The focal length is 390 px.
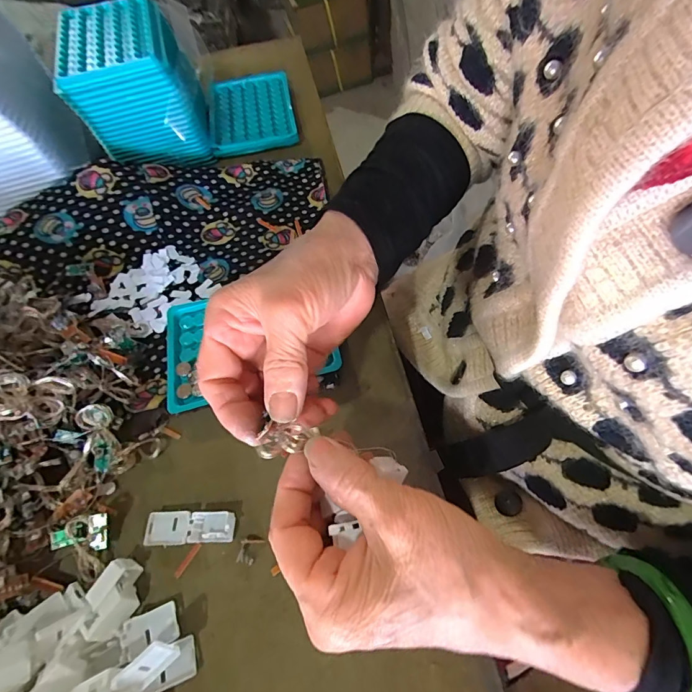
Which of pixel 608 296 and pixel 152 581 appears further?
pixel 152 581

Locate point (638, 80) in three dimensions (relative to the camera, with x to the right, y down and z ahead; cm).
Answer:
(8.7, -7.9, 10.5)

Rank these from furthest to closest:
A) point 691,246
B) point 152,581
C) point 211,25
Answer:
point 211,25
point 152,581
point 691,246

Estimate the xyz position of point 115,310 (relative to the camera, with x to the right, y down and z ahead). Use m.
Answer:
(-0.196, -0.032, 0.353)

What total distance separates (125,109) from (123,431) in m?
0.292

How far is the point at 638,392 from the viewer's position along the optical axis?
15.4cm

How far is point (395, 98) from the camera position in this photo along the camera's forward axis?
1614 millimetres

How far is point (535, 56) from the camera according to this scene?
0.188 metres

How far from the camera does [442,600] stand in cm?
15.3

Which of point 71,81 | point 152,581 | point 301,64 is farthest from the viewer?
point 301,64

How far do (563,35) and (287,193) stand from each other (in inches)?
10.71

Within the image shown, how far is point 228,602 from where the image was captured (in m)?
0.251

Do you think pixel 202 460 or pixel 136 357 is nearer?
pixel 202 460

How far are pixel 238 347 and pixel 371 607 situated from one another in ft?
0.448

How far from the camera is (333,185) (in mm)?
410

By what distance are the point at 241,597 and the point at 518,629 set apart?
169mm

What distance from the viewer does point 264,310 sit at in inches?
7.89

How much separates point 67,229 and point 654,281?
0.430 metres

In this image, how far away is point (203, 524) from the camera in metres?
0.270

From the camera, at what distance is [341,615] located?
0.153 metres

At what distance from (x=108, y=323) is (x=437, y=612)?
0.321 m

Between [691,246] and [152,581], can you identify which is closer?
[691,246]

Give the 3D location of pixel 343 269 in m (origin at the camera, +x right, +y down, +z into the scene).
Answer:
(0.000, -0.043, 0.213)
